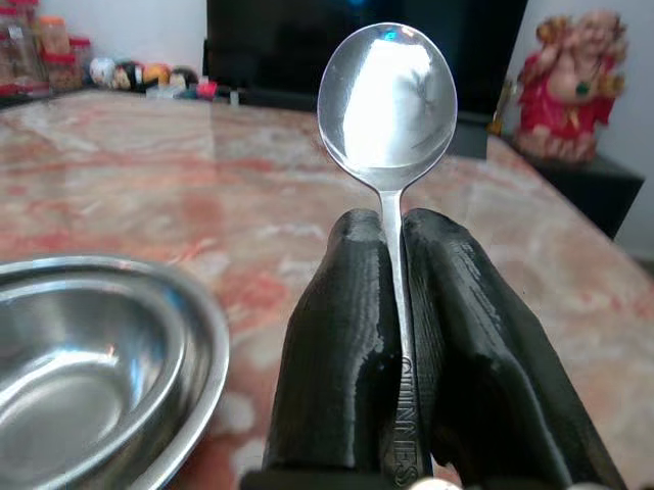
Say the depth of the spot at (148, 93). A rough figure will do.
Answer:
Estimated at 53 inches.
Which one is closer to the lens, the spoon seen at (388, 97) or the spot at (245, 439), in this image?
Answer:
the spoon seen at (388, 97)
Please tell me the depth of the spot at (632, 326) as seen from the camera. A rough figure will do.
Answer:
Around 12 inches.
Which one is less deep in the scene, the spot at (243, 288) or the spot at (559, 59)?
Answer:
The spot at (243, 288), it seems.
